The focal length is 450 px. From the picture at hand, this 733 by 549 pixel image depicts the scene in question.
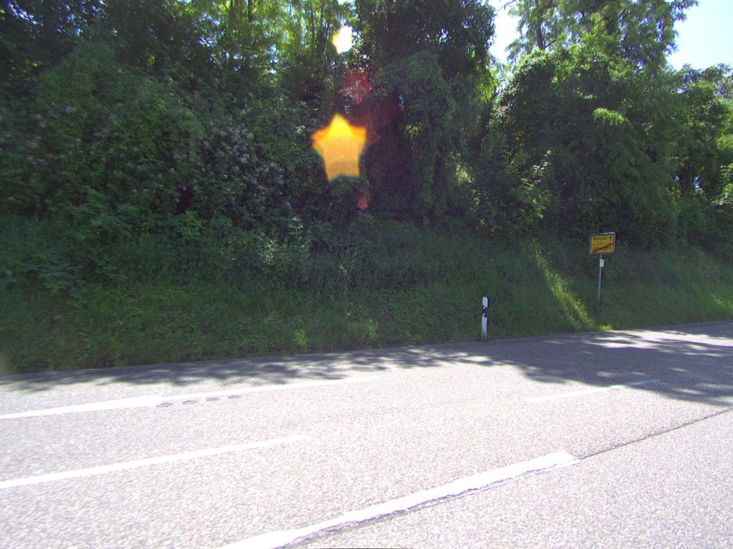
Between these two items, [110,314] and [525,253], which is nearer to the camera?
[110,314]

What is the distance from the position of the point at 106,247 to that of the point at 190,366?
11.2 feet

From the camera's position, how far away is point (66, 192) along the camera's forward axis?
34.1 ft

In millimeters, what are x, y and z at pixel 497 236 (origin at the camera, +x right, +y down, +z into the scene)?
(4797, -1325, 16504)

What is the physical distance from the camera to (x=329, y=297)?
11436 millimetres

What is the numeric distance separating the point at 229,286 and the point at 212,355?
202 centimetres

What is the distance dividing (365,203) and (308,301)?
4.56 m

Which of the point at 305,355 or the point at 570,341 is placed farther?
the point at 570,341

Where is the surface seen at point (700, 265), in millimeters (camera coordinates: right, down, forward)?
(16244, -435, 21984)

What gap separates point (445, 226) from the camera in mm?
16532

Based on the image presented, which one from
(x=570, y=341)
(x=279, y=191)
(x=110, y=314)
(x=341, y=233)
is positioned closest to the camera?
(x=110, y=314)

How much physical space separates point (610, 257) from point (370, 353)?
13.0 metres

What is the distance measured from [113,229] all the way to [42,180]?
232cm

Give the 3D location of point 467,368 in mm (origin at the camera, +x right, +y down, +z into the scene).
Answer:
(1797, 1610, 8026)

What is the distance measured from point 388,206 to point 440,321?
17.0ft

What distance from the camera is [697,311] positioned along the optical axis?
18.5 meters

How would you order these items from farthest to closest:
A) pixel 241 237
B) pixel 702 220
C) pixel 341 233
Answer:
pixel 702 220 → pixel 341 233 → pixel 241 237

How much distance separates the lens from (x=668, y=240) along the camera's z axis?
72.2ft

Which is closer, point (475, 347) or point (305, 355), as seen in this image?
point (305, 355)

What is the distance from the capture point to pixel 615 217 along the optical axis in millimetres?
20496

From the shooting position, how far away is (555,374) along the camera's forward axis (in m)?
7.59

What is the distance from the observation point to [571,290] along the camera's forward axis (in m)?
15.8

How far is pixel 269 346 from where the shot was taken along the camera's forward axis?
9.49m
